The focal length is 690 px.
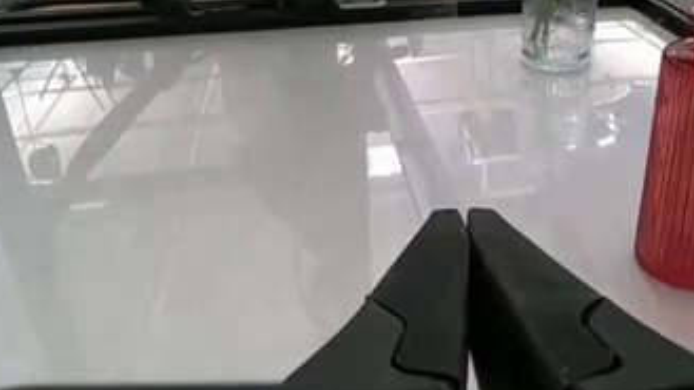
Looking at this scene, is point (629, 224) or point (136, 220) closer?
point (629, 224)

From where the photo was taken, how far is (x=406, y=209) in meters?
0.413

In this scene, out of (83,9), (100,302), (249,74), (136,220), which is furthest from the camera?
(83,9)

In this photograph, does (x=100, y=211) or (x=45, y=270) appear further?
(x=100, y=211)

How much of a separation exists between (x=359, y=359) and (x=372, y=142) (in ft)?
1.429

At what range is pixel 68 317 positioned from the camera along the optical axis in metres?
0.352

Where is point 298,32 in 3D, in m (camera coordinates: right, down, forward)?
(-0.052, -0.177, 0.731)

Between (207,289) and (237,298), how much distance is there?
0.062ft

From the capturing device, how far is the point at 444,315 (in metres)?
0.071

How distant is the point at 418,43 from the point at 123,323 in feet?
1.421

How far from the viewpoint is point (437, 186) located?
43.2 cm

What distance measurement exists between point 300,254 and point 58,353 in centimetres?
12.5

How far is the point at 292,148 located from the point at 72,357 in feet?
0.704

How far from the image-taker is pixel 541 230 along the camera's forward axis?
1.256 ft

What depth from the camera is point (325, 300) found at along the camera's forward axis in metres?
0.348

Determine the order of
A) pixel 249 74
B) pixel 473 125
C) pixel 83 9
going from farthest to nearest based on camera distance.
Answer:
pixel 83 9 > pixel 249 74 > pixel 473 125

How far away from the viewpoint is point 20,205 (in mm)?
448

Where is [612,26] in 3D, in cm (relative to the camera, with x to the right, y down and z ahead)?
(28.1, -17.8, 68.7)

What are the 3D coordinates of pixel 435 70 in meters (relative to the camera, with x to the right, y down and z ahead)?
(0.081, -0.113, 0.608)

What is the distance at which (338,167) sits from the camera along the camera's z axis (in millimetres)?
463

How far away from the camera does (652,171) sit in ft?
1.055

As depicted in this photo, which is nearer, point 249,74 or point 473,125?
point 473,125

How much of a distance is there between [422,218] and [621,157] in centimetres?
15.4
